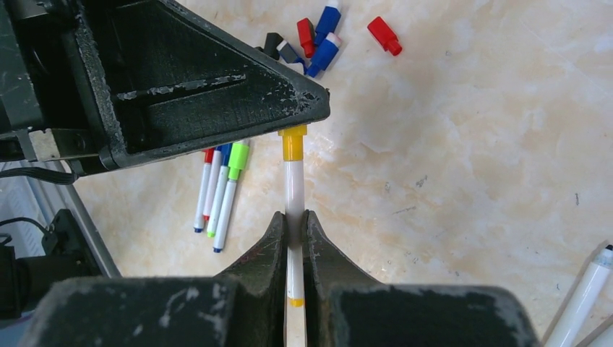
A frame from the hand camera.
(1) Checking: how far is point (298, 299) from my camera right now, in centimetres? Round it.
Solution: Around 13 cm.
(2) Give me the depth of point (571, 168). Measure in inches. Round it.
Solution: Around 8 in.
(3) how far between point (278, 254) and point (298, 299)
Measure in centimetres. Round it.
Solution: Around 5 cm.
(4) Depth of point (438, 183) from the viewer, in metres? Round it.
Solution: Around 0.23 m.
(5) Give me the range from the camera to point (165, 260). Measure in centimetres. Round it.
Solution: Around 35 cm.
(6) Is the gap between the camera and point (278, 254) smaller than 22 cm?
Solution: Yes.
